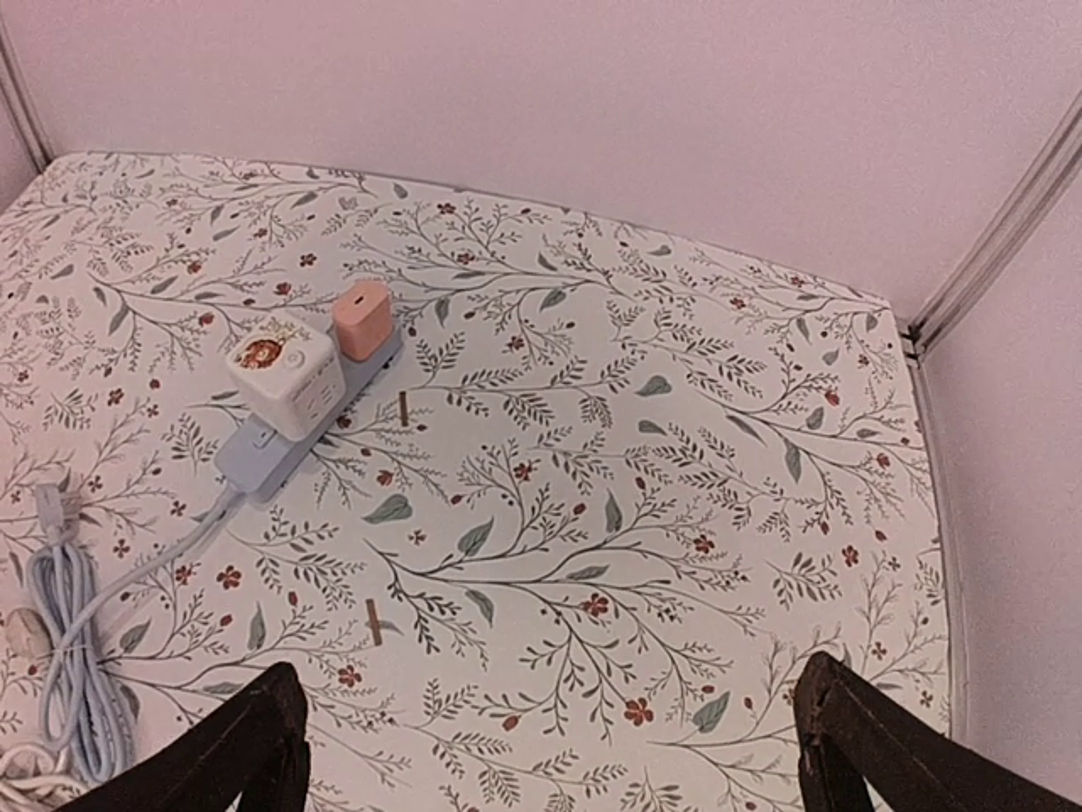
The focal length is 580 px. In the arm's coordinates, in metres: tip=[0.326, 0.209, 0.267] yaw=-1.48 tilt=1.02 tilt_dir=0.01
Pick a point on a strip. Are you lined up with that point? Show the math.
Strip: pixel (262, 454)
Where the gripper would land if lowered vertically: (498, 728)
Gap right in the image ≈ -0.162 m
Gap up in the image ≈ 0.163 m
Image right, in the arm's axes = (cos(yaw), sin(yaw)) = (cos(-1.48), sin(-1.48)) = (0.091, -0.996)
Image up, in the arm's axes = (-sin(yaw), cos(yaw)) = (0.996, 0.091)
Move = gap right · image right + gap up · image up = -0.162 · (0.091, -0.996) + 0.163 · (0.996, 0.091) = (0.148, 0.176) m
Target = tip + move = (0.326, 0.209) + (0.148, 0.176) = (0.474, 0.385) m
Length of the move = √(0.148² + 0.176²) = 0.230 m
Lined up (within 0.02 m)? 0.230 ≥ 0.02, so no
